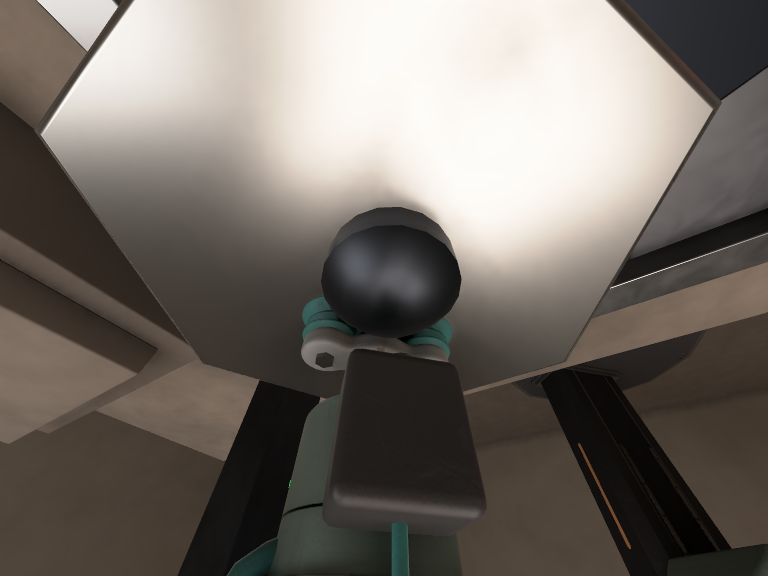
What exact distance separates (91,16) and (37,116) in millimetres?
134

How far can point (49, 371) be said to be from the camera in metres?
0.25

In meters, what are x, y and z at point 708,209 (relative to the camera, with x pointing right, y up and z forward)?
(0.294, 0.071, 0.248)

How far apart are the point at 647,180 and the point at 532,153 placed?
1.75 inches

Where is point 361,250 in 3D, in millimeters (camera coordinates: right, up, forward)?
(-8, 13, 94)

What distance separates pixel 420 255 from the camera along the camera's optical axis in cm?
9.3

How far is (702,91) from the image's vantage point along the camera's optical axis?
8.2 cm

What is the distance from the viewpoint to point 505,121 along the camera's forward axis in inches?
3.45

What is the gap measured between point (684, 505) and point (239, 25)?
3.558ft

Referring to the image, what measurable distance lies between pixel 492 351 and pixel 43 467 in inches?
82.17

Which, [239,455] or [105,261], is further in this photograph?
[239,455]

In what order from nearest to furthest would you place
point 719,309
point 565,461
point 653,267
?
point 653,267 → point 719,309 → point 565,461

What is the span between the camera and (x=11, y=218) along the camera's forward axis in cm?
19.8

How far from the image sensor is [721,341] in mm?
1186

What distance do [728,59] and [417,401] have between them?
0.28 metres

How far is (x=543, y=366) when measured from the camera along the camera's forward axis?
165 mm

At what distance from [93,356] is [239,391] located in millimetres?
291

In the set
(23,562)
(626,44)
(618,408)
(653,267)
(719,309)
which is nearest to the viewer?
(626,44)

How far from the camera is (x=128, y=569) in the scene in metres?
1.33

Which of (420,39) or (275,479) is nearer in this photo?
(420,39)

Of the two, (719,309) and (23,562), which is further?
(23,562)

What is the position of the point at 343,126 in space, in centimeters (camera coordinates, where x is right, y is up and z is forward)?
(-1.3, 5.3, 8.9)

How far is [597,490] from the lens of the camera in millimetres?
683
